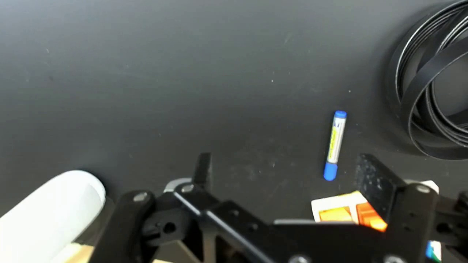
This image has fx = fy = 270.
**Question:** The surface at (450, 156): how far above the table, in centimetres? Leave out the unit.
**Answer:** 3.7

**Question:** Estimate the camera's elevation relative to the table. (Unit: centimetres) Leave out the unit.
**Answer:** 42.4

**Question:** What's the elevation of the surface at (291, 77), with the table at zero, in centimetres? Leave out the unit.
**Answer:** 0.0

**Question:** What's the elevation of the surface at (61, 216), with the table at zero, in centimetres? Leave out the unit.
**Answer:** 11.0

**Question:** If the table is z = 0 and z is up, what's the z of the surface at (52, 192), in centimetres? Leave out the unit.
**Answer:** 7.7

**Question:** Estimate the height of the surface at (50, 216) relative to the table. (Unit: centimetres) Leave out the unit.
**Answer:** 12.1

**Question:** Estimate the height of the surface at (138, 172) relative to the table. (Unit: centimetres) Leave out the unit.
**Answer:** 0.0

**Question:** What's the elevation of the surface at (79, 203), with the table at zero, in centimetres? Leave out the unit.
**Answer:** 7.0

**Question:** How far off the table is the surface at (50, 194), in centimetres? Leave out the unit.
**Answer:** 8.2

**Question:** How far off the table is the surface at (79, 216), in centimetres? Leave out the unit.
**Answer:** 8.5

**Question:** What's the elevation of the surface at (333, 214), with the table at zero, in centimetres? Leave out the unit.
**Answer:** 2.2

